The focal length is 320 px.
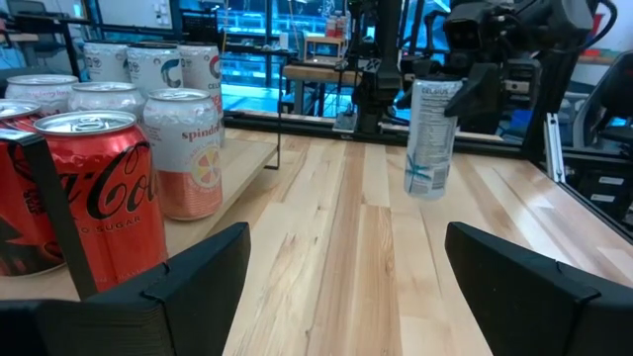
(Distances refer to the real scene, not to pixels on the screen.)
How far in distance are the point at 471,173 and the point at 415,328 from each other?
0.444 metres

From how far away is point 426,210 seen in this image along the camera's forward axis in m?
0.480

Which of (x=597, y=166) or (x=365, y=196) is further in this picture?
(x=597, y=166)

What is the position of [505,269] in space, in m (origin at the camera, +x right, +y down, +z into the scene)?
(0.046, 0.022, 0.078)

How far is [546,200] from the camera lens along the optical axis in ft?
1.816

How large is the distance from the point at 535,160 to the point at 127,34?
190.25 inches

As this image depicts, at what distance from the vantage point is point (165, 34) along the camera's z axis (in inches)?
148.55

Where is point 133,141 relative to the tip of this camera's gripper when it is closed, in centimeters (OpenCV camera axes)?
(-13.0, -4.4, 9.5)

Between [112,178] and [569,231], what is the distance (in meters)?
0.559

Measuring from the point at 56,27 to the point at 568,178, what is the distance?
14.004 ft

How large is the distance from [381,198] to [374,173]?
0.096 metres

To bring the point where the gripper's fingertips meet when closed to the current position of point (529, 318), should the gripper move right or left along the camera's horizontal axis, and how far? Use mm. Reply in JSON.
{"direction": "right", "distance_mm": 37}

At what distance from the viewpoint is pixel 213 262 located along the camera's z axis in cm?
7.8

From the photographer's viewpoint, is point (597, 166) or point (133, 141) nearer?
point (133, 141)

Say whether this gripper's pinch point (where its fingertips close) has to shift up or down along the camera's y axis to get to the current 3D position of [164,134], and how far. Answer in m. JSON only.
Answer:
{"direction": "up", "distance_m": 0.060}

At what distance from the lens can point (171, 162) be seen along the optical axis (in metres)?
0.291

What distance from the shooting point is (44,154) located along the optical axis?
0.144 metres

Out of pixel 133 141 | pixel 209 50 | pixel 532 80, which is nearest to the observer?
pixel 133 141

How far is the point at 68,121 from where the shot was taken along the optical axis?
203mm

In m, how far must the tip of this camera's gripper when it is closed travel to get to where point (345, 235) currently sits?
0.299

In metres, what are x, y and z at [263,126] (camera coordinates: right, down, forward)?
(-0.134, -0.133, 0.773)

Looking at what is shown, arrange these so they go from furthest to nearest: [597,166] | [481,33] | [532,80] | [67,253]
[597,166] → [481,33] → [532,80] → [67,253]

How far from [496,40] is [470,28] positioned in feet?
0.122

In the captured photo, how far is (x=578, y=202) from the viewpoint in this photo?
557mm

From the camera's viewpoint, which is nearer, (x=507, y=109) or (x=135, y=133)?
(x=135, y=133)

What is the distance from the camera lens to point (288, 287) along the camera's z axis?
12.45 inches

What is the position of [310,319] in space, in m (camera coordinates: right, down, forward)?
(-0.008, 0.122, 0.281)
